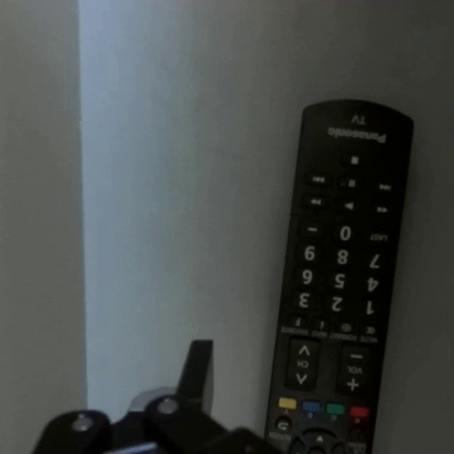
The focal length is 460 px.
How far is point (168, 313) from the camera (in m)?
0.23
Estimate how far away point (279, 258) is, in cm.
22.8
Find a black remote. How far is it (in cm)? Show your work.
Pixel: (355, 131)
Endpoints: (284, 272), (392, 285)
Size in the image = sqrt((392 - 284)^2 + (285 - 272)^2) = 109 px
Real size ≈ 4.8 cm
Depth = focal length * real size / size in the image = 460 * 4.8 / 109 = 20.3 cm
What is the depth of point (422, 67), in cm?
20.8
